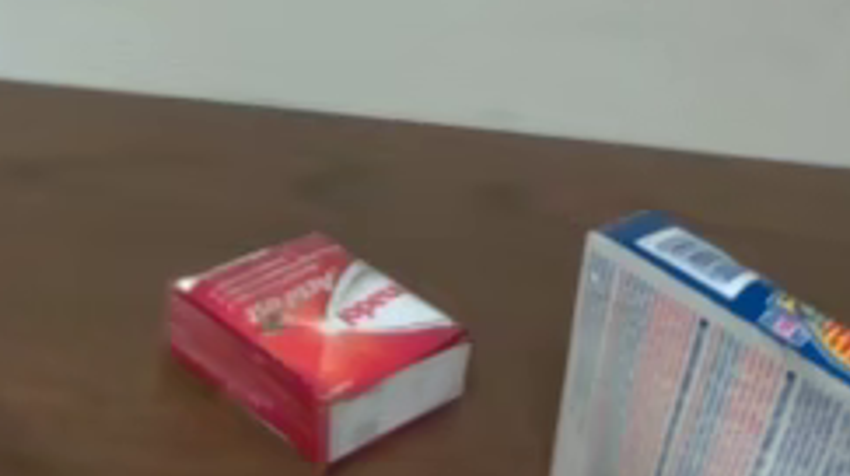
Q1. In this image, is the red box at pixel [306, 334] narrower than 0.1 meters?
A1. Yes

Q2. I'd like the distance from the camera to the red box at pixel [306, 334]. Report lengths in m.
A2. 0.375 meters

